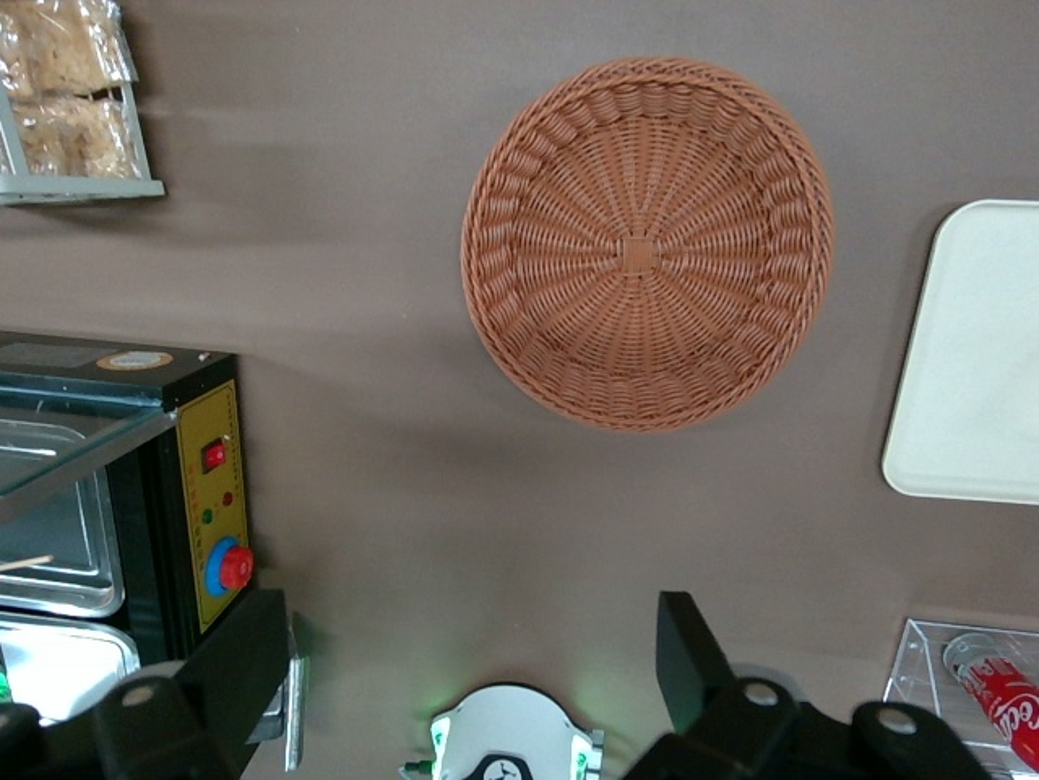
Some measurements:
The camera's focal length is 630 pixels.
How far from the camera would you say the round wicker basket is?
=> 53.6 cm
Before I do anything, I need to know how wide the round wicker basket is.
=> 28.8 cm
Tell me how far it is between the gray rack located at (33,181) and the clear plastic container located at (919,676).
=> 90.4 cm
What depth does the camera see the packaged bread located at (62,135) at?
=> 52.5 cm
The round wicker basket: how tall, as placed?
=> 5.9 cm
